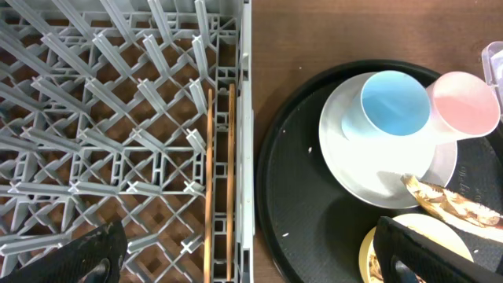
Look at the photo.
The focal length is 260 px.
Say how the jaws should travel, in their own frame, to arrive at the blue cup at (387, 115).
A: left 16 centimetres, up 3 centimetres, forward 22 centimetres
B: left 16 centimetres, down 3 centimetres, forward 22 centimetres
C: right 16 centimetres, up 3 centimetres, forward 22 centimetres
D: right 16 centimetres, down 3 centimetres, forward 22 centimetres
D
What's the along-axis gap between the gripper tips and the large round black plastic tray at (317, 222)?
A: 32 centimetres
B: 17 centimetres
B
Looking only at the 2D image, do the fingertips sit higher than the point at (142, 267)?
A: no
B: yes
B
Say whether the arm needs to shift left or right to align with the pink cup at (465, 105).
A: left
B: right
B
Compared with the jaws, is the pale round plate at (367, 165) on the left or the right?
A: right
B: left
A
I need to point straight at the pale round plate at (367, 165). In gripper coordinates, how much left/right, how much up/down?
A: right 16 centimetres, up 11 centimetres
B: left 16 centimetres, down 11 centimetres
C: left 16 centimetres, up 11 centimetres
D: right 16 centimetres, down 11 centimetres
D
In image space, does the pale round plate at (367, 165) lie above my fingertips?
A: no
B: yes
B
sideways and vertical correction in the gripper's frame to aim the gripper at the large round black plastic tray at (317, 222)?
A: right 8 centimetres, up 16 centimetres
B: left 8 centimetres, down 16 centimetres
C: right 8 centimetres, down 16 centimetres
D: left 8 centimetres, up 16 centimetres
C
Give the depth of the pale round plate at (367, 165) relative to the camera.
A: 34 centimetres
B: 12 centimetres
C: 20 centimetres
A
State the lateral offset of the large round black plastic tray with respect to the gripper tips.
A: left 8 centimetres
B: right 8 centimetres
B
